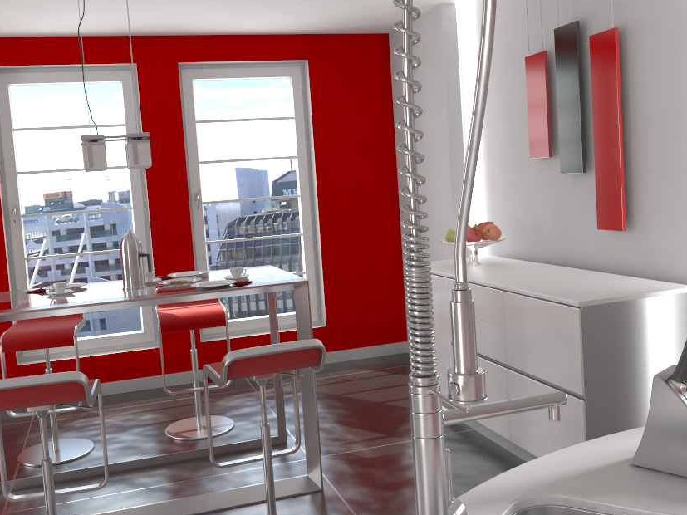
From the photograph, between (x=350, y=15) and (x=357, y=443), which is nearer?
(x=357, y=443)

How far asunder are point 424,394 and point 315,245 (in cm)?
504

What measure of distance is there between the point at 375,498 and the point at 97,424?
7.16 ft

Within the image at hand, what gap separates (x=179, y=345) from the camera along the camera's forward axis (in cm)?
554

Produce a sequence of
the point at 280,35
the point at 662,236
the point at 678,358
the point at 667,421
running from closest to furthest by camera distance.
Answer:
the point at 667,421, the point at 678,358, the point at 662,236, the point at 280,35

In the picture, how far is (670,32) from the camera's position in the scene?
3351 millimetres

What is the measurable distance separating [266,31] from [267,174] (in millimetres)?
1087

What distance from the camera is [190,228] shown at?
5498 millimetres

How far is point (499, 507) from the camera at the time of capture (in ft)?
4.13

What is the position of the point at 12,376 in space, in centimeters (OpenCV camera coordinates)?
(-235, 84, 518)

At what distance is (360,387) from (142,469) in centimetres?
176

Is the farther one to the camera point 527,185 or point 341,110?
point 341,110

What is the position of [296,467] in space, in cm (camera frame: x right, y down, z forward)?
(-24, 107, 381)

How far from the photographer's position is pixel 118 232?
545 cm

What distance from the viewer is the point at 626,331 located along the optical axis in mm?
3170

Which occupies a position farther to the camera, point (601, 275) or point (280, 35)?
point (280, 35)

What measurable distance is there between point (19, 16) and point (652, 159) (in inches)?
147

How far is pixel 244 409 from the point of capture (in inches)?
190

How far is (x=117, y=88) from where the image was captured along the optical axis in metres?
5.37

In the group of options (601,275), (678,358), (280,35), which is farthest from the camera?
(280,35)

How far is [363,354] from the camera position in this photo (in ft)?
19.7

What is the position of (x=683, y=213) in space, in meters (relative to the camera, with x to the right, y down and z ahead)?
(1.55, -0.20, 3.40)

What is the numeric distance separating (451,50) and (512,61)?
560 mm
